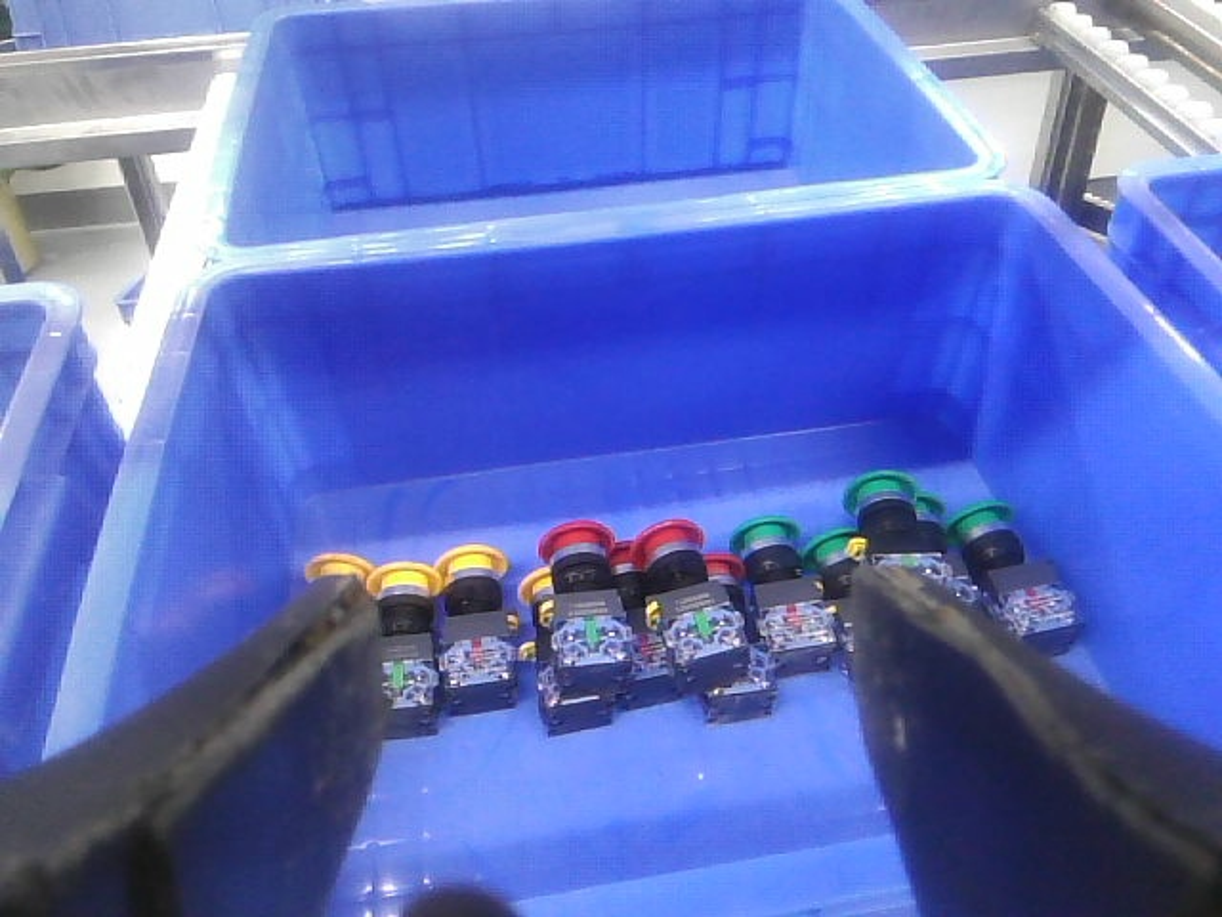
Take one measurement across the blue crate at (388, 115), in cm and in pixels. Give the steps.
True span ≈ 43.1 cm
Opposite edges: (224, 135), (938, 82)
Span in the image = sqrt((938 - 224)^2 + (135 - 82)^2) = 716 px
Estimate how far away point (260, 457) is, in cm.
48.1
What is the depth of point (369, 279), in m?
0.46
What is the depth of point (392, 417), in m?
0.52
